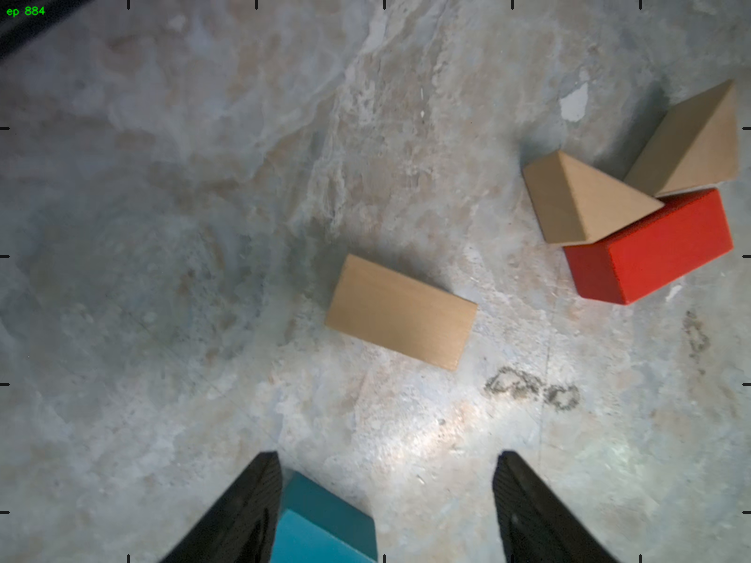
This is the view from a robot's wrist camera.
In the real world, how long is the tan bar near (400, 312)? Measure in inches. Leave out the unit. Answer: 2.3
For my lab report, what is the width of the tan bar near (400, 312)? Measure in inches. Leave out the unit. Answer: 1.1
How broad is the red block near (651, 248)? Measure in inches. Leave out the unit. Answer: 1.2
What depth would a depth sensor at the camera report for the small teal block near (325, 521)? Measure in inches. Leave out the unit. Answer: 5.7
